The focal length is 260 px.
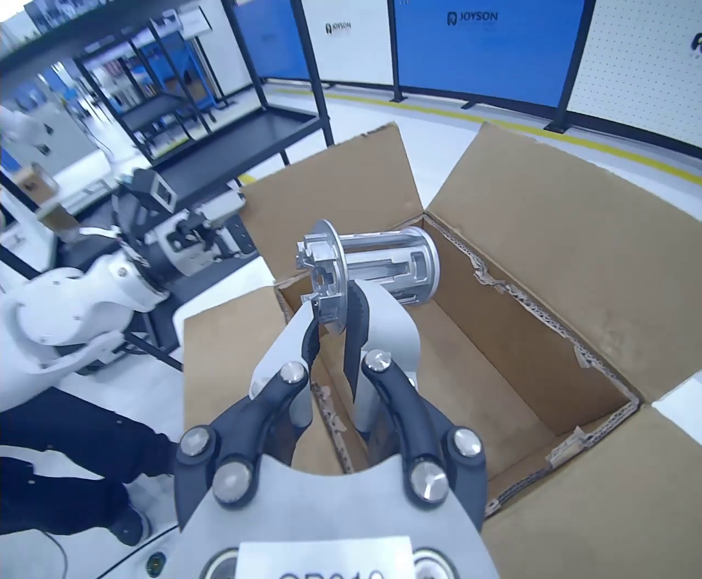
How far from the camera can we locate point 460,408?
0.35 metres

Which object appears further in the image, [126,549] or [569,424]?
[126,549]

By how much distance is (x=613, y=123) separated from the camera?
1.45 meters

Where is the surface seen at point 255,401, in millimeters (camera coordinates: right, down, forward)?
(-27, 32, 79)

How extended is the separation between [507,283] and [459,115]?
7.628ft

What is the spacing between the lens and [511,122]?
1.80 meters

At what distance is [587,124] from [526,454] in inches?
89.65

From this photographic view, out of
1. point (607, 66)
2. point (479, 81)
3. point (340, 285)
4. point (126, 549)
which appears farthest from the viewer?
point (479, 81)

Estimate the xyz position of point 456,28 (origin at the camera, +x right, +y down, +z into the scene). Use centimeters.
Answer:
(79.2, -188.8, 170.1)

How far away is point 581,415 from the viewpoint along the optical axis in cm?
25.3

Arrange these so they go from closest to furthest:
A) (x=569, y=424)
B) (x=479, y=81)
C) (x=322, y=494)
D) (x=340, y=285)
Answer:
1. (x=322, y=494)
2. (x=340, y=285)
3. (x=569, y=424)
4. (x=479, y=81)

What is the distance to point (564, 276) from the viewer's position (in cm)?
22.9

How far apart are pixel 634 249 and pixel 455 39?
246.0 cm

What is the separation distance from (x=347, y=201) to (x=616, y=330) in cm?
28.9

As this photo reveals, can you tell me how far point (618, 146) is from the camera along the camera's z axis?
1439 millimetres

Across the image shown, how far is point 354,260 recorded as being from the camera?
5.54 inches

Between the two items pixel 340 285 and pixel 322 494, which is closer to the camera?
pixel 322 494

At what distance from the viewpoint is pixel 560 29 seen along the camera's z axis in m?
1.32

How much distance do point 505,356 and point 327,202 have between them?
293mm

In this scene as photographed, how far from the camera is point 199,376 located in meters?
0.27

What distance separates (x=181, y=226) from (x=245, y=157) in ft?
1.49

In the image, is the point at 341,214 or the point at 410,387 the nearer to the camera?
the point at 410,387

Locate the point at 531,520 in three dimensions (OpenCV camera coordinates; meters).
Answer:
(0.122, 0.147, 0.164)
